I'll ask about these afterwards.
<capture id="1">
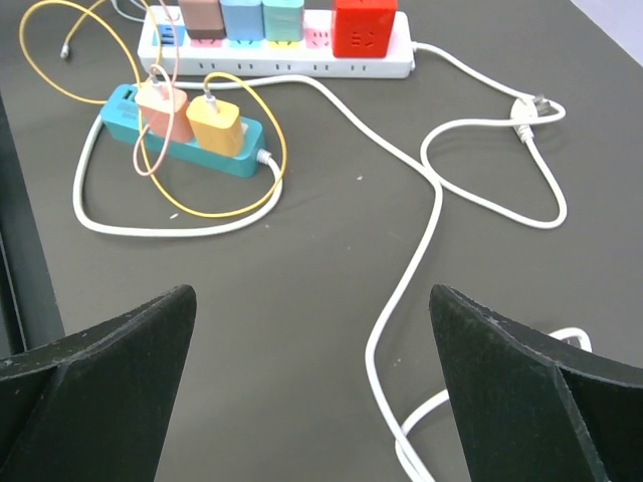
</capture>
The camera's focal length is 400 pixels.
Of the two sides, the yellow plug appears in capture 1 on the left.
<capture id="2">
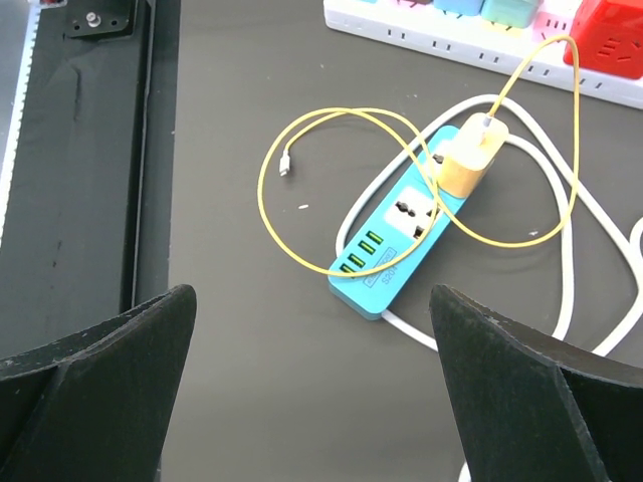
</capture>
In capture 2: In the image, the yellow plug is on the right.
